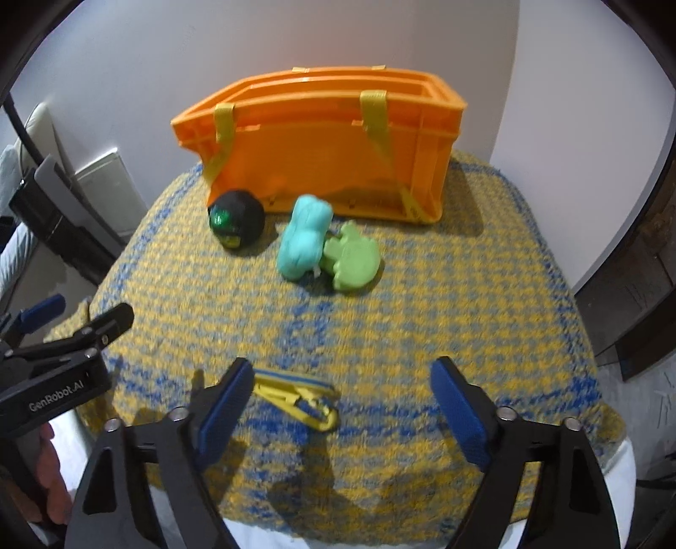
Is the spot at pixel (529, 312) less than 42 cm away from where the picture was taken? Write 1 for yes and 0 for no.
1
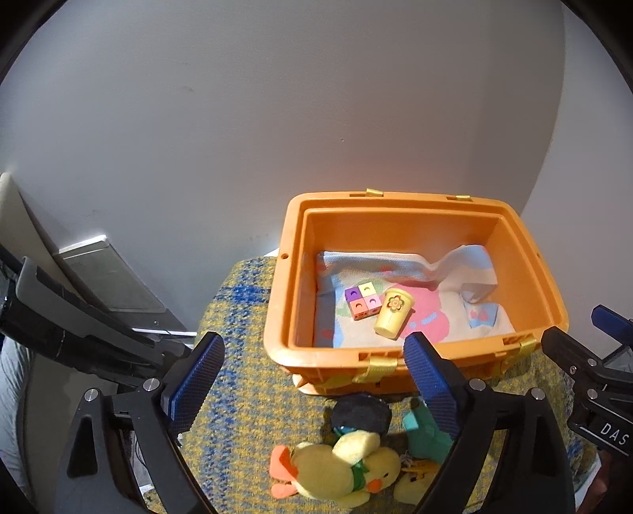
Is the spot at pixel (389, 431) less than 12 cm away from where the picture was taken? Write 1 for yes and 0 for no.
0
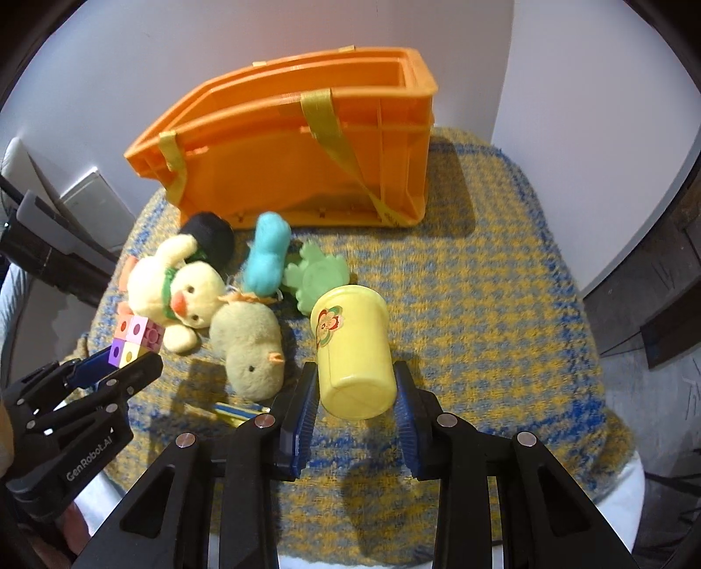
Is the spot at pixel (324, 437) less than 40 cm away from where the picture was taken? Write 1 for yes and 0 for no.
1
